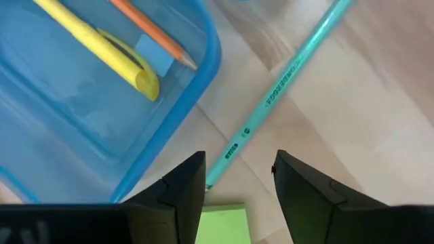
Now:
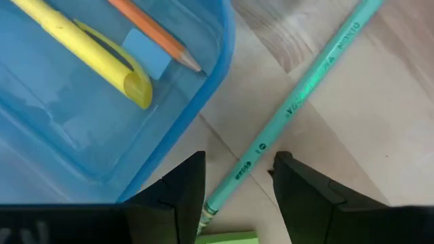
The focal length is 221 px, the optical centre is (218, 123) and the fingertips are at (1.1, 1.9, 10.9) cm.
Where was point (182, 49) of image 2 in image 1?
[182, 51]
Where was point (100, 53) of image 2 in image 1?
[117, 56]
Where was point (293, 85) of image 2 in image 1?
[273, 80]
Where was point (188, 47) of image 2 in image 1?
[187, 50]
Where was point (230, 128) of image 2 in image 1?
[221, 116]
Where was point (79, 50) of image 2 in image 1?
[101, 53]
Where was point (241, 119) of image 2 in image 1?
[230, 108]
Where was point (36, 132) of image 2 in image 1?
[66, 121]
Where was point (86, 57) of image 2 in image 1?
[106, 59]
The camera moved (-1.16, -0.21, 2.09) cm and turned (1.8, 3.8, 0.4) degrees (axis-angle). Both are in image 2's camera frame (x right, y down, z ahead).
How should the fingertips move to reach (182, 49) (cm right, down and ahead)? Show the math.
Match in image 1: (182, 51)
Lens distortion: small
Corrected for the turn = (182, 51) rotated by (-1.8, -3.8, -0.4) degrees = (167, 58)
Disparity in x = 167 − 182 = -15 px
Pixels from centre = 167 − 218 = -51 px
Depth = (focal length × move right − pixels from centre × move ahead) ÷ disparity = (221 × (-1.16) − (-51) × 2.09) ÷ (-15) = (-256.36 − (-106.59)) ÷ (-15) = -149.77 ÷ (-15) = 10.0 cm
Right of the camera = (x − centre x) × depth ÷ focal length = (182 − 218) × 10.0 ÷ 221 = -1.6 cm
Down from the camera = (y − centre y) × depth ÷ focal length = (49 − 123) × 10.0 ÷ 221 = -3.3 cm
Offset = (right, down, depth) − fingertips = (-1.6, -3.3, 10.0) − (1.1, 1.9, 10.9) = (-2.7, -5.2, -0.9) cm
Between the fingers? no
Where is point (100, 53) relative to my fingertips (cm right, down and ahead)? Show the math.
Match in image 1: (117, 56)
Lens distortion: small
Corrected for the turn = (117, 56) rotated by (-1.8, -3.8, -0.4) degrees = (99, 62)
Disparity in y = 62 − 53 = 9 px, too small to triangulate
Estimated depth ≈ 9.6 cm
Right of the camera = (x − centre x) × depth ÷ focal length = (100 − 218) × 9.6 ÷ 221 = -5.1 cm
Down from the camera = (y − centre y) × depth ÷ focal length = (53 − 123) × 9.6 ÷ 221 = -3.0 cm
Offset = (right, down, depth) − fingertips = (-5.1, -3.0, 9.6) − (1.1, 1.9, 10.9) = (-6.2, -4.9, -1.3) cm
Between the fingers? no
